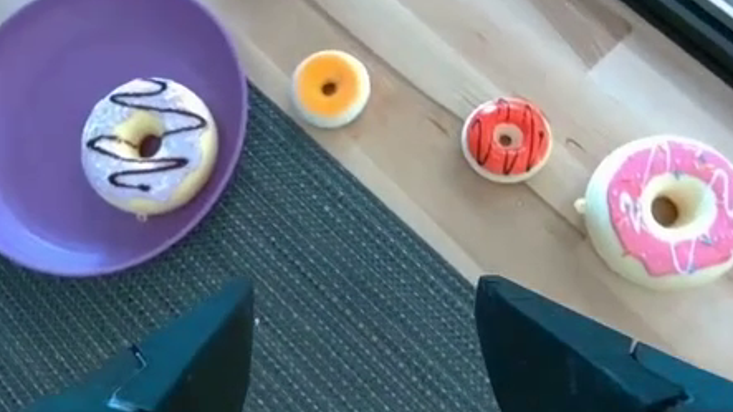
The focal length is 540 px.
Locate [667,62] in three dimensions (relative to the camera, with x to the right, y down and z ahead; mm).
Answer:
(183, -88, 345)

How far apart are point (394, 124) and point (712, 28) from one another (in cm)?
19.5

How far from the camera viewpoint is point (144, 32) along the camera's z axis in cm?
35.3

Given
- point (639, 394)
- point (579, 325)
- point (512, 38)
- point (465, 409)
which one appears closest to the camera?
point (639, 394)

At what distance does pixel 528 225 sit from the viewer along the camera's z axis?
0.324 metres

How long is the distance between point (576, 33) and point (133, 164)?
0.284m

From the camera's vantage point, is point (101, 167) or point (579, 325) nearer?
point (579, 325)

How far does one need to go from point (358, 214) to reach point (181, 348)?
0.258 m

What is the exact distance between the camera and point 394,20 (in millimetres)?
358

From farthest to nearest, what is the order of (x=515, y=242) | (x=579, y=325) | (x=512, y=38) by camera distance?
(x=512, y=38) > (x=515, y=242) > (x=579, y=325)

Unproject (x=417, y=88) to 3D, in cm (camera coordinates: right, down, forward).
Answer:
(3.2, -7.4, 34.6)

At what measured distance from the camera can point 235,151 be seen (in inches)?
12.25

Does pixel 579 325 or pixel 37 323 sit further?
pixel 37 323

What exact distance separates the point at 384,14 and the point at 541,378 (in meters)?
0.315

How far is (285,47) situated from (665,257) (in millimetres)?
256

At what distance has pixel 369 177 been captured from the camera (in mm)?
334

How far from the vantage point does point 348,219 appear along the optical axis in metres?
0.328

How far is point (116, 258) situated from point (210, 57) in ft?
0.457

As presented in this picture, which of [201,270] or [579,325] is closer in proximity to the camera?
[579,325]

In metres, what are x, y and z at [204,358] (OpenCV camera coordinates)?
(-0.022, 0.020, 0.070)

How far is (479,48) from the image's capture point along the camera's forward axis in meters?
0.351

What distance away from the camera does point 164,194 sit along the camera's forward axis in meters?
0.300

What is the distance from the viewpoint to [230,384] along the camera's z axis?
84mm
